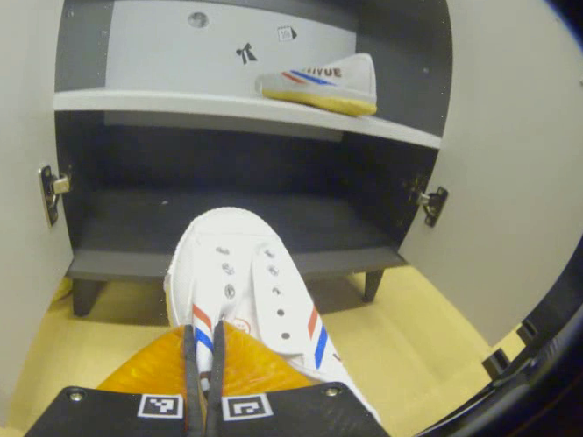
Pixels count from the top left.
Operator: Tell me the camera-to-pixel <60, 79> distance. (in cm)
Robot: About 17.0cm
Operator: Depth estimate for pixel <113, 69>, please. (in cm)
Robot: About 33.3cm
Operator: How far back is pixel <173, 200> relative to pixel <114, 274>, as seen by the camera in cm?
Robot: About 18.6cm
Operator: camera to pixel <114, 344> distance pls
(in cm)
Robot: About 27.8cm
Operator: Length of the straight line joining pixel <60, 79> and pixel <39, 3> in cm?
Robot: About 10.6cm
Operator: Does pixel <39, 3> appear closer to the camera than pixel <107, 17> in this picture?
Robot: Yes
